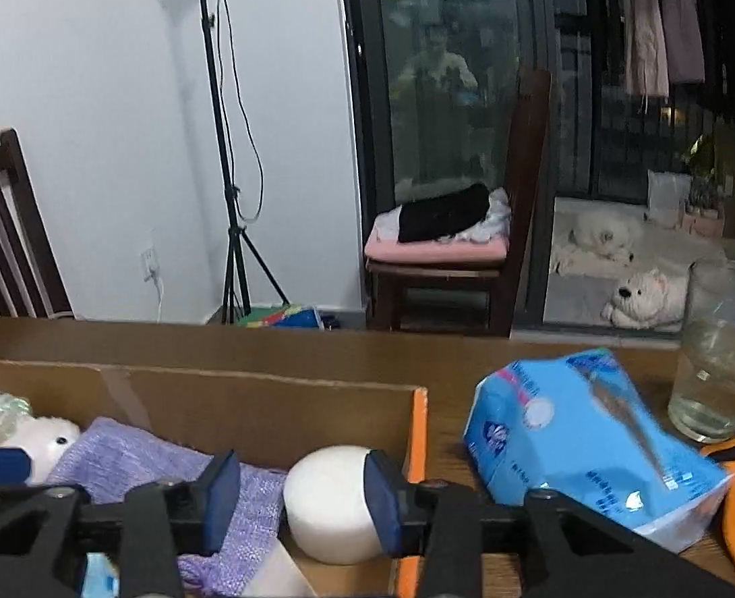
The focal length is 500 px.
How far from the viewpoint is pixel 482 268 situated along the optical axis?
133.5cm

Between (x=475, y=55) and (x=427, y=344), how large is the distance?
147.9 centimetres

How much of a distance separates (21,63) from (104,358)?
0.938m

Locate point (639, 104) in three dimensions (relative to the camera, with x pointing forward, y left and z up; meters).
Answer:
(2.627, -1.716, 1.222)

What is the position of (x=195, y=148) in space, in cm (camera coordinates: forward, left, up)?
(165.5, 59.6, 54.7)

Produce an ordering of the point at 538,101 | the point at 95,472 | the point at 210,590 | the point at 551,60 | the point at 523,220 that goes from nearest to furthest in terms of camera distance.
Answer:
1. the point at 210,590
2. the point at 95,472
3. the point at 538,101
4. the point at 523,220
5. the point at 551,60

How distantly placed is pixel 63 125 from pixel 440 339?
1.132 metres

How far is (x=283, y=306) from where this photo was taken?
5.667 ft

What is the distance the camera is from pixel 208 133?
1634mm

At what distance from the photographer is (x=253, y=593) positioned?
200 millimetres

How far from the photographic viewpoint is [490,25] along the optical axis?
1.491 metres

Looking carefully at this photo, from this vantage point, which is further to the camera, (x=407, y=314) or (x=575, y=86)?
(x=575, y=86)

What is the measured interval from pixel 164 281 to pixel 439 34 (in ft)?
4.092

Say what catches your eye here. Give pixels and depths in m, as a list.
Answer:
- blue tissue pack (593, 449): 0.213 m
- light stand (234, 233): 1.601 m

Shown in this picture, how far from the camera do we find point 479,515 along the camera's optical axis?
87 millimetres

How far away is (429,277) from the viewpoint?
1.372 m

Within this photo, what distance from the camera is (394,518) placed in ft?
0.328

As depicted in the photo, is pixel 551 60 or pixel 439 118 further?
pixel 439 118
